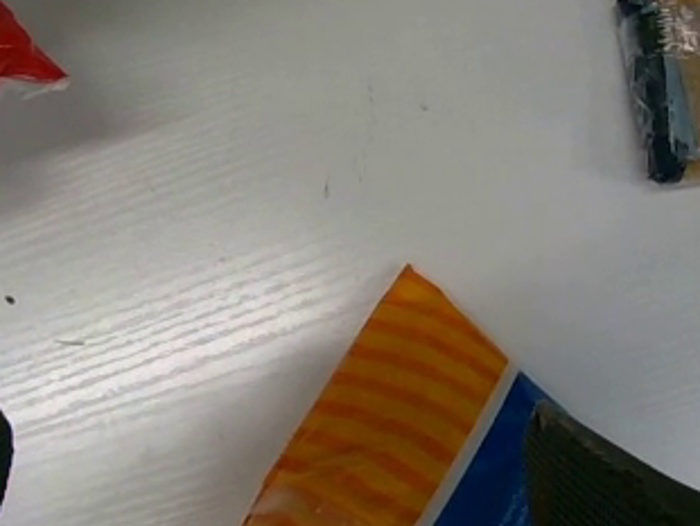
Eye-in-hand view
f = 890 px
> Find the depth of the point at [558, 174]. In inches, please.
Roughly 14.0in from the viewpoint.
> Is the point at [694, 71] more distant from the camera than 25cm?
Yes
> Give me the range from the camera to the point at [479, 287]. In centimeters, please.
Close to 34.9cm.
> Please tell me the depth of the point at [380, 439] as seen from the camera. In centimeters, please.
Maybe 29.3cm.
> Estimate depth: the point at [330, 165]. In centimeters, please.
The depth is 35.0cm.
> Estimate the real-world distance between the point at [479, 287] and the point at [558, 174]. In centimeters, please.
Roughly 5.4cm.
